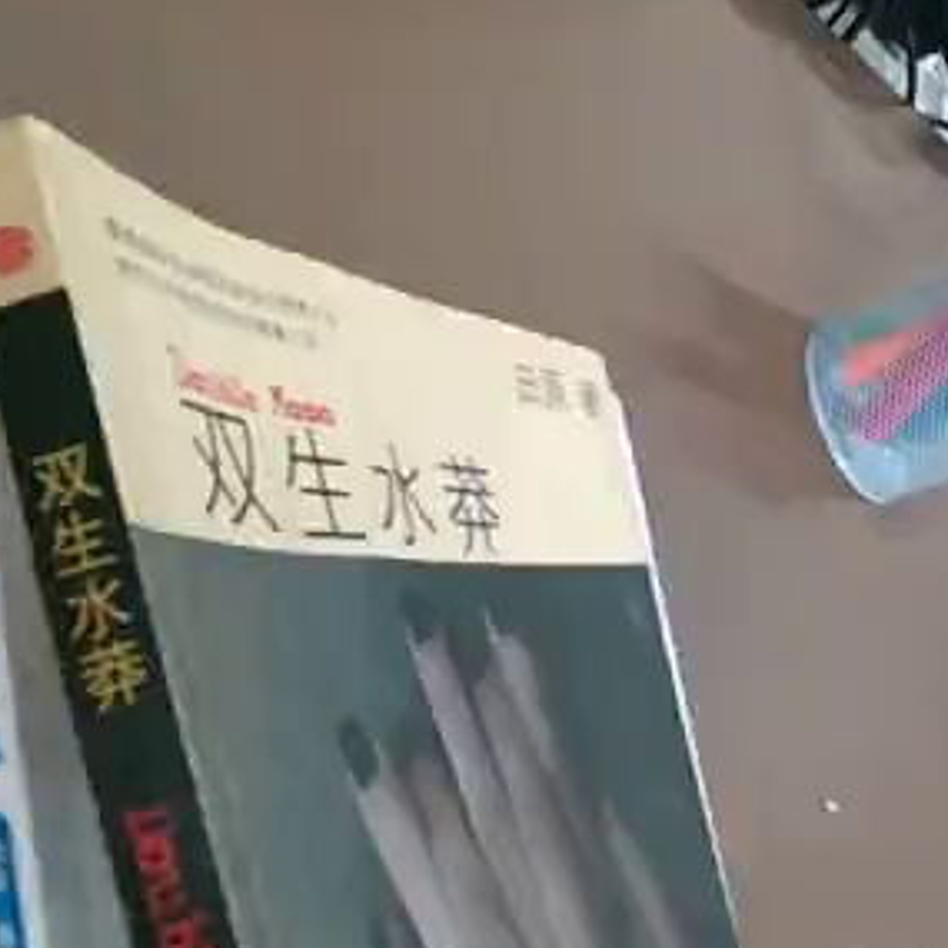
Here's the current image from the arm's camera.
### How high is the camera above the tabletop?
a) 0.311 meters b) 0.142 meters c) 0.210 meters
c

